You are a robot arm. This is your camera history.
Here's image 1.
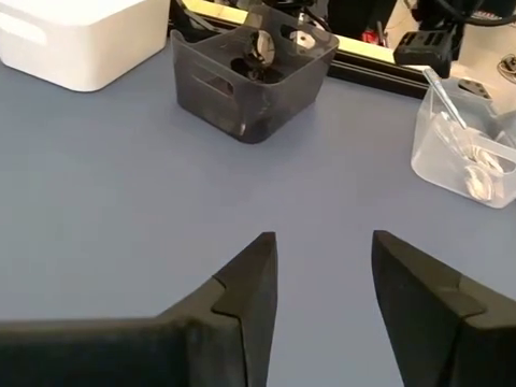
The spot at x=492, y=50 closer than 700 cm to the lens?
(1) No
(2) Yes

2

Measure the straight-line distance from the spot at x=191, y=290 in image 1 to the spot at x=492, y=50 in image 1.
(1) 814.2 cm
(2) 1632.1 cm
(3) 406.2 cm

3

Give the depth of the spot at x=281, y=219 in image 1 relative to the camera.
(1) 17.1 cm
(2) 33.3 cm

2

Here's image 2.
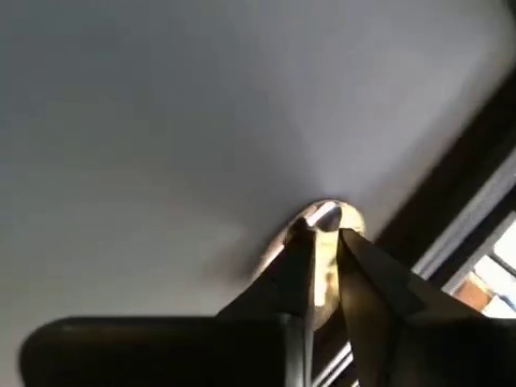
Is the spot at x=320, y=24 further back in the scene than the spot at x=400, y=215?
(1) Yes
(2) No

2

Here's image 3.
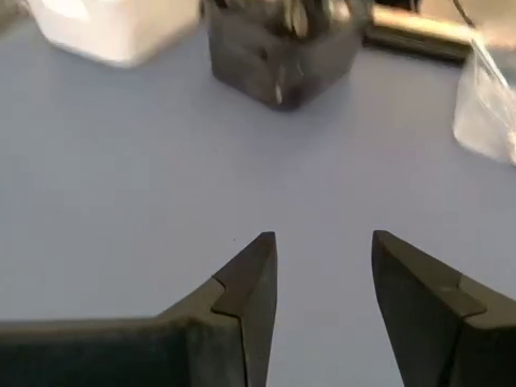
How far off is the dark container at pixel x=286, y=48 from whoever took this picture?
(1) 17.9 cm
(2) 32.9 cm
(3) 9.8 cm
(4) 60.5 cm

2

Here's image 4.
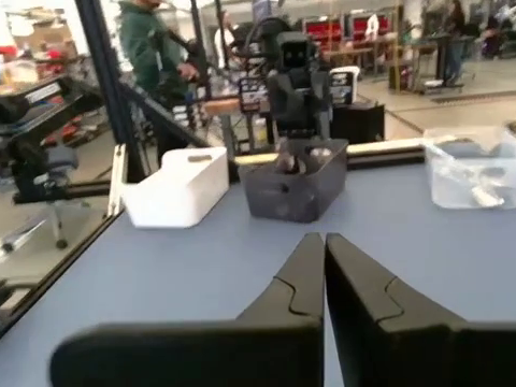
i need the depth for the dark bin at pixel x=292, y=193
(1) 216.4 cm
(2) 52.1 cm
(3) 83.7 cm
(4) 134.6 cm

2

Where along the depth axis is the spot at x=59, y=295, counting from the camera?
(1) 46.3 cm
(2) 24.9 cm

1

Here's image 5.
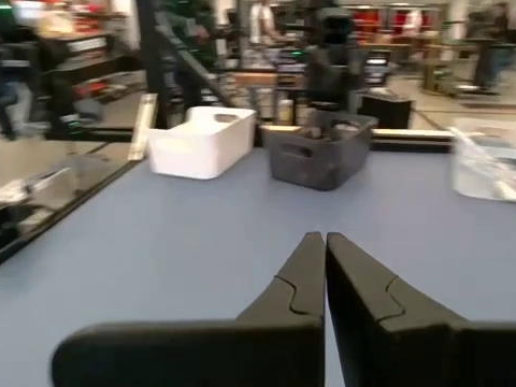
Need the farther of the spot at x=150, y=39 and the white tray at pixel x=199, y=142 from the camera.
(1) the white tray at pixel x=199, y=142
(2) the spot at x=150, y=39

2

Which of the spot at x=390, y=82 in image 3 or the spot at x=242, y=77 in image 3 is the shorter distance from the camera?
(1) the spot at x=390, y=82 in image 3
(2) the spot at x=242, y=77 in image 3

2

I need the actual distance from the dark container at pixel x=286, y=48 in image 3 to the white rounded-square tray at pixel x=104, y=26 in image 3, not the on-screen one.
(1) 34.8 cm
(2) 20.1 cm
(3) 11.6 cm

2

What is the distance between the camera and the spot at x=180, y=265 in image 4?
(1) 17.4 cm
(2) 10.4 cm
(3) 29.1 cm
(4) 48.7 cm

4

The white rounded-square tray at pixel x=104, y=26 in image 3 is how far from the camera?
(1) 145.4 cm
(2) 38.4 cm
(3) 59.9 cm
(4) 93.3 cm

2

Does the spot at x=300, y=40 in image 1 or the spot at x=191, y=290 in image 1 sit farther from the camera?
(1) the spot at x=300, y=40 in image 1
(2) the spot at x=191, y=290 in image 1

1

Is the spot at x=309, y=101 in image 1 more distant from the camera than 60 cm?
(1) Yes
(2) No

2

